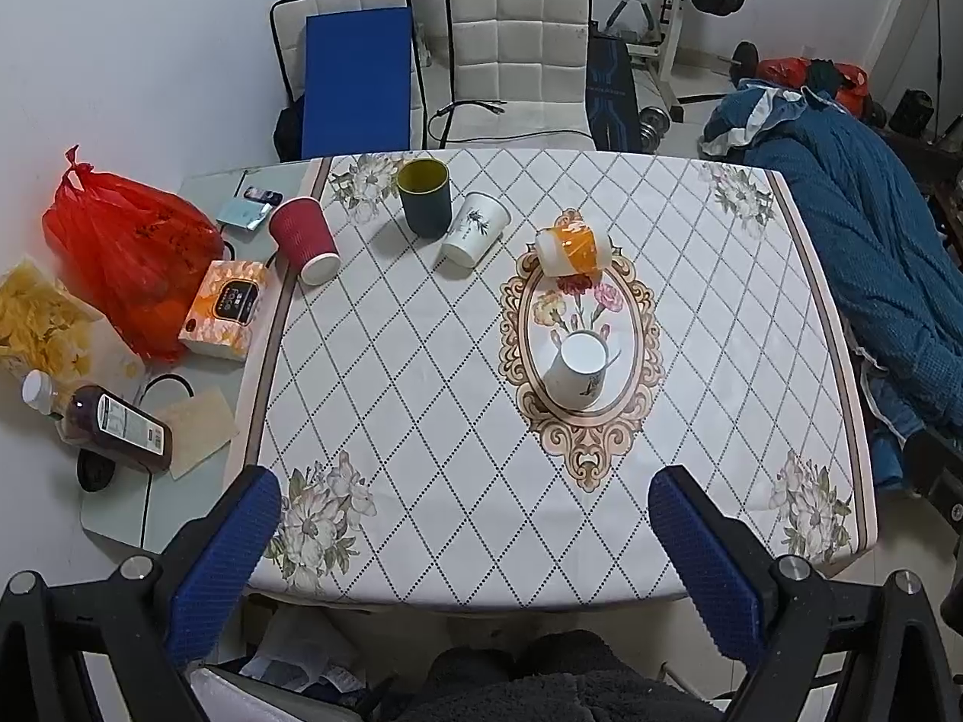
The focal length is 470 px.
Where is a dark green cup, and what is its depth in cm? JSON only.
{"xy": [425, 196], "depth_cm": 59.6}
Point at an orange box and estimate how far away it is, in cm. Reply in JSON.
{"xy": [226, 307], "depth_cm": 58.7}
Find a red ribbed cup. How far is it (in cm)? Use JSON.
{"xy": [303, 240], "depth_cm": 61.2}
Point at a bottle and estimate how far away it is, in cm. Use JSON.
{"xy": [115, 426], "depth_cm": 43.4}
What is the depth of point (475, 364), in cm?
58.8
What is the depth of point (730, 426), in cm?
52.5
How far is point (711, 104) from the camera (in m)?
1.981
